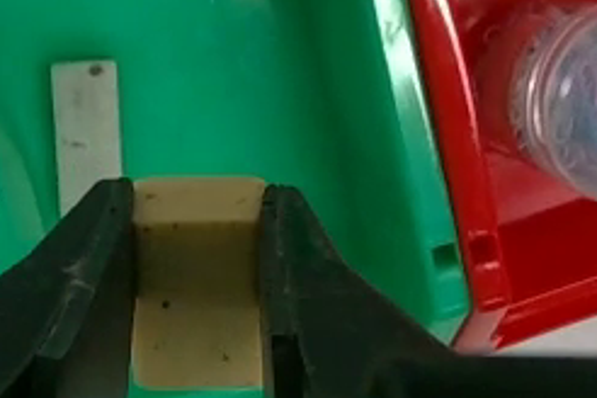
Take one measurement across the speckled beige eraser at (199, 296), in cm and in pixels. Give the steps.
Real size: about 3.1 cm
Opposite edges: (199, 178), (199, 387)
Size in the image = 387 - 178 = 209 px
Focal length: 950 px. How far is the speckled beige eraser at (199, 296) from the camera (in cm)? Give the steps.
Distance from the camera = focal length * real size / size in the image = 950 * 3.1 / 209 = 14.1 cm
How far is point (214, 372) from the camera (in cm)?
13.9
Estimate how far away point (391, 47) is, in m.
0.23
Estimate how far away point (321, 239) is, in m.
0.12
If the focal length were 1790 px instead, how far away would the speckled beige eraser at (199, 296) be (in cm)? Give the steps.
Distance from the camera = focal length * real size / size in the image = 1790 * 3.1 / 209 = 26.6 cm
